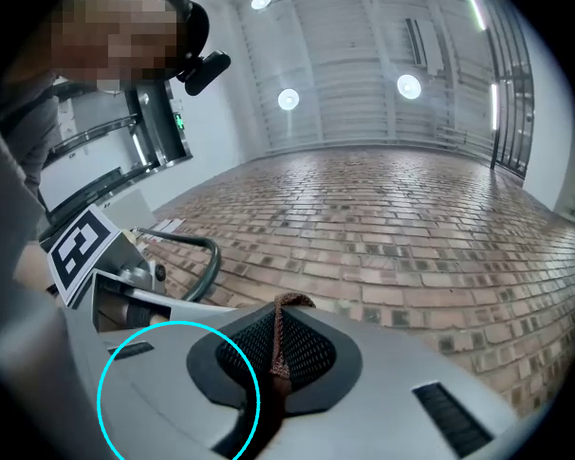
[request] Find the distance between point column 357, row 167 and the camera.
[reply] That's 1.34 metres.
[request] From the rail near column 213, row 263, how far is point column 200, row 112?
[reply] It's about 3.69 metres.
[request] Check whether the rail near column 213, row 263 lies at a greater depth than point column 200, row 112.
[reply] No.
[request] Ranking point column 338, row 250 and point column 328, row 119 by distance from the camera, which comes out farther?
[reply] Point column 328, row 119 is farther.
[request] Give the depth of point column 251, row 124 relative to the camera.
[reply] About 3.63 metres from the camera.
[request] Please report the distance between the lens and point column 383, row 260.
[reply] Roughly 0.42 metres.
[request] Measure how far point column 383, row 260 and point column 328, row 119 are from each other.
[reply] Just about 4.35 metres.
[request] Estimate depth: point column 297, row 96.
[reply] Estimated at 2.64 metres.
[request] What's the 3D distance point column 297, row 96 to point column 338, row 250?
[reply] Around 3.88 metres.
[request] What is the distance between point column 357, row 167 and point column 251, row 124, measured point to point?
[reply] That's roughly 3.83 metres.
